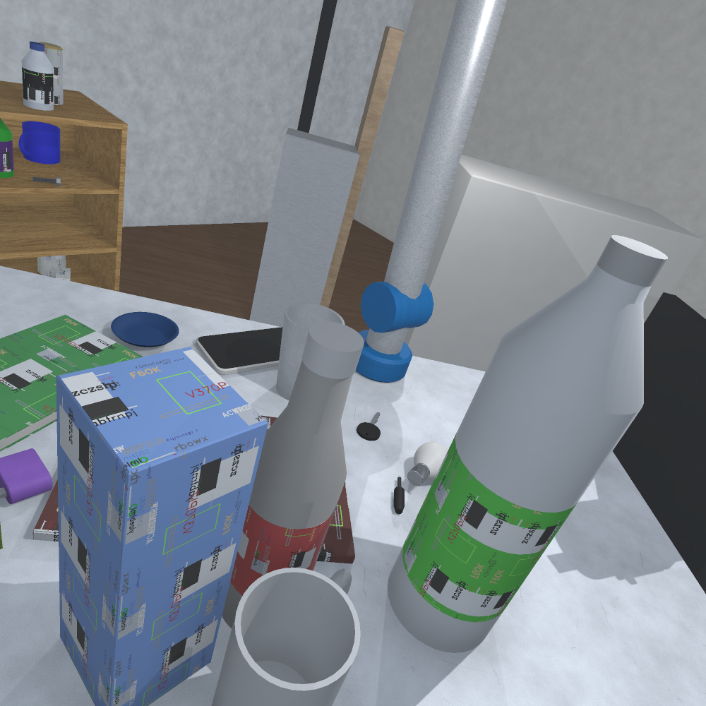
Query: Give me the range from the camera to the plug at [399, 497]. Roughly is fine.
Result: Approximately 0.51 meters.
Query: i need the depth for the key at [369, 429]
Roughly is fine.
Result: Approximately 0.60 meters.
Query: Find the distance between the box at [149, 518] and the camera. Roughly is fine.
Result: Approximately 0.23 meters.
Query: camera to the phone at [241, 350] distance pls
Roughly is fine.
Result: Approximately 0.65 meters.
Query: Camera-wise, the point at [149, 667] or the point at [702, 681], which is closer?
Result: The point at [149, 667].
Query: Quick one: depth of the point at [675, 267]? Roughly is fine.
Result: Approximately 1.46 meters.
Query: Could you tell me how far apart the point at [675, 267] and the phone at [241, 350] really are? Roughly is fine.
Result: Approximately 1.31 meters.
